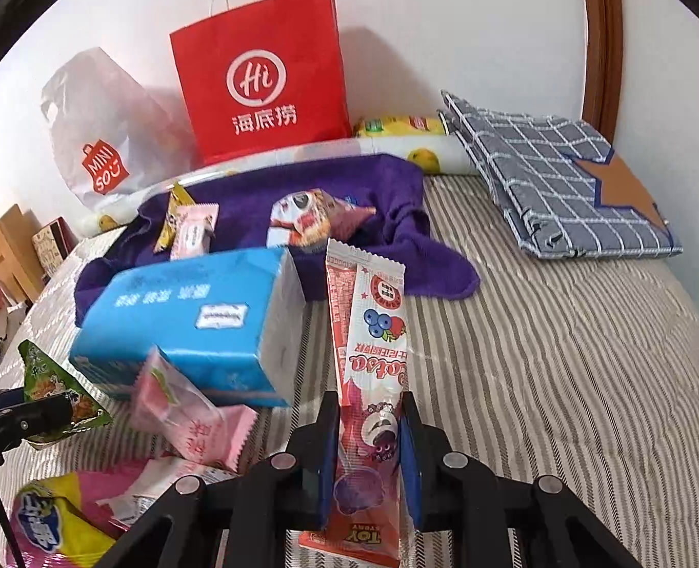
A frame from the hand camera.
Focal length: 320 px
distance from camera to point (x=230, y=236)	0.315 meters
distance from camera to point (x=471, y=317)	0.207 meters
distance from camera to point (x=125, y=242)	0.314 meters
